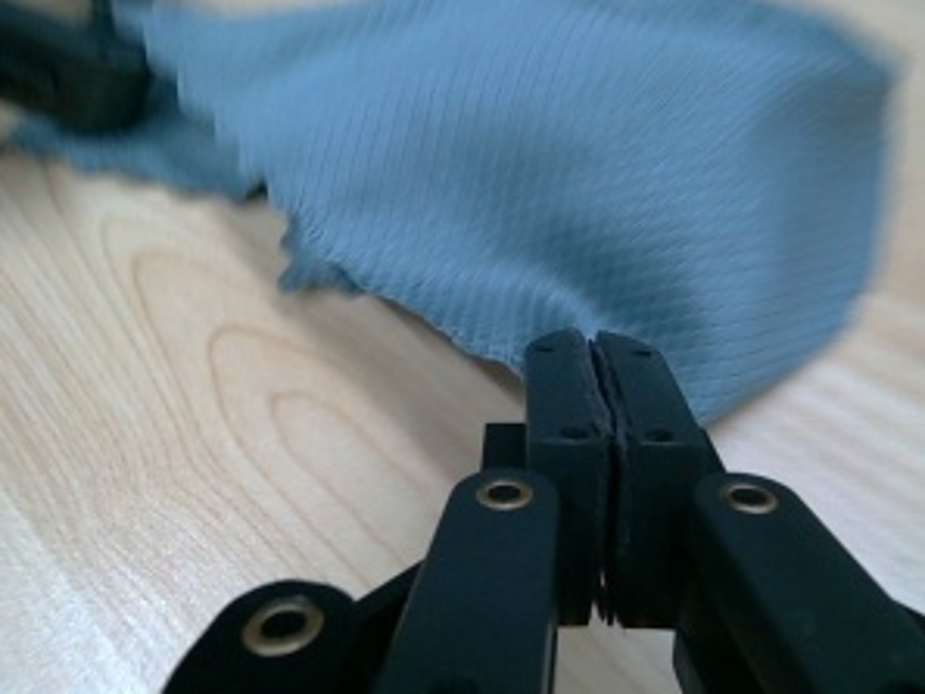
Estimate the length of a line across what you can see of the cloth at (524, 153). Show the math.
True span ~ 17.2 cm
Edges: (151, 54), (874, 246)
Span in pixels = sqrt((874 - 151)**2 + (246 - 54)**2) = 748 px
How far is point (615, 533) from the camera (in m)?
0.078
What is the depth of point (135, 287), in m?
0.147
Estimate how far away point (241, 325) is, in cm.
14.3
